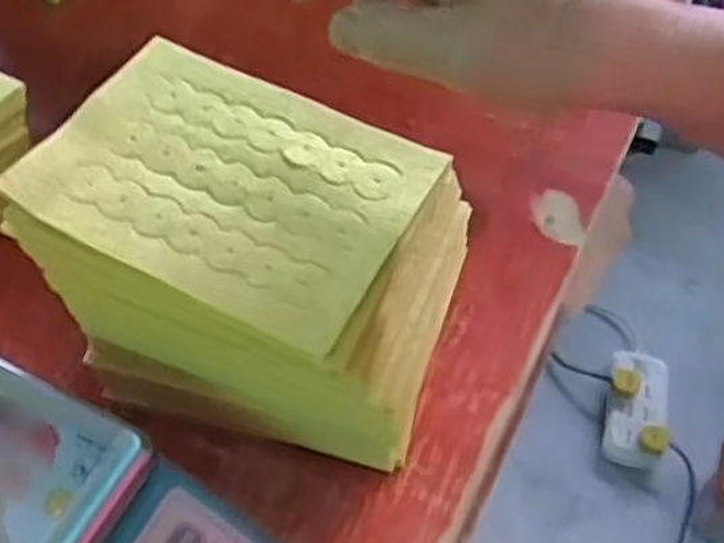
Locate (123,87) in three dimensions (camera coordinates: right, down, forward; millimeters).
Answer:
(-111, -86, 392)

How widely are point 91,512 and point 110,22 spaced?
44.4 centimetres

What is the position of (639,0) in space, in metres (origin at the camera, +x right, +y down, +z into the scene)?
(0.099, -0.096, 0.300)

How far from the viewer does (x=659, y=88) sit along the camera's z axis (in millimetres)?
309

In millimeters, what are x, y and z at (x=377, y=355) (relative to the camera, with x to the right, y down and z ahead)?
(6, 35, 345)

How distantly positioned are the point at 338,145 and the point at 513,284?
18.3 cm

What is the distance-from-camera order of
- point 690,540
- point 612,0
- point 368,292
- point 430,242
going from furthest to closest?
1. point 690,540
2. point 430,242
3. point 368,292
4. point 612,0

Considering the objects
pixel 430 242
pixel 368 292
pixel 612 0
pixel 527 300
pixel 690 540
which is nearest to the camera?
pixel 612 0

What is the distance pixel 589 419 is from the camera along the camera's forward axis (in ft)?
4.59

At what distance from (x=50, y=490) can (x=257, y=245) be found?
0.411 feet

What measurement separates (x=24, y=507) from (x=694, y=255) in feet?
4.48

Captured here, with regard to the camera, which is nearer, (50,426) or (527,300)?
(50,426)

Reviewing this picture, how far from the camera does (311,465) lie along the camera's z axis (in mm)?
440

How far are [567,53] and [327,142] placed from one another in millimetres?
123

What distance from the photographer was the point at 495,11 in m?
0.29

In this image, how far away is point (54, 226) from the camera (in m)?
0.35

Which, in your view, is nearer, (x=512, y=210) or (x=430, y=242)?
(x=430, y=242)

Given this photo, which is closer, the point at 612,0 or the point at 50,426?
the point at 612,0

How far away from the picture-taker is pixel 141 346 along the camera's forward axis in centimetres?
39.4

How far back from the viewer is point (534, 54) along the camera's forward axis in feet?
0.96

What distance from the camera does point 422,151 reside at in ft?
1.24

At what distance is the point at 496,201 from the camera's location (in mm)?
533

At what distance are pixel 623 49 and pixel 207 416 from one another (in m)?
0.27
